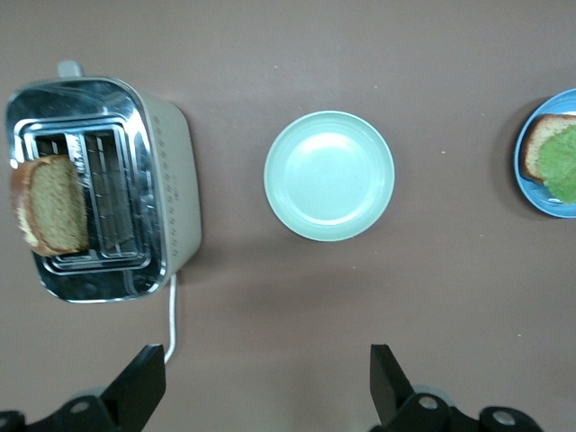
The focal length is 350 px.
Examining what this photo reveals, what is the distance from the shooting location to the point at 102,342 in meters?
0.61

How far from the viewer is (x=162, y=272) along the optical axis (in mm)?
402

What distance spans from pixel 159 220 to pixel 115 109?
4.94 inches

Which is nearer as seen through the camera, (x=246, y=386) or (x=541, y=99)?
(x=541, y=99)

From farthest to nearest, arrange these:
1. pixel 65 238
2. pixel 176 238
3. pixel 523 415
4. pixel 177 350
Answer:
pixel 177 350 > pixel 176 238 > pixel 65 238 > pixel 523 415

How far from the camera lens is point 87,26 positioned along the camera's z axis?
1.697ft

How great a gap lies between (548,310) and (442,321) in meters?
0.19

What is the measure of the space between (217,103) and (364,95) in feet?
0.75

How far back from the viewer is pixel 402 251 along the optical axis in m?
0.58

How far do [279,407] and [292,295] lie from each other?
21.8 centimetres

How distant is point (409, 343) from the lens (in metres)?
0.61

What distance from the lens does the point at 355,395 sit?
63.0 cm

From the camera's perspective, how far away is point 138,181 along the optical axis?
0.38 meters

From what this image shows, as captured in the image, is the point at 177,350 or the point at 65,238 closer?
the point at 65,238

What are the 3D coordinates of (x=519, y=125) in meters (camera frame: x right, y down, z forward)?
(0.364, -0.150, 0.549)

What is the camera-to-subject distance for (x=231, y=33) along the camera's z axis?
0.52 m

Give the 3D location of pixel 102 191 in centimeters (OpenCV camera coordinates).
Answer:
(-20.9, -3.2, 38.5)

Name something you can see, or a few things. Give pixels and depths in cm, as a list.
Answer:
- toaster slice (52,205): 36.4 cm
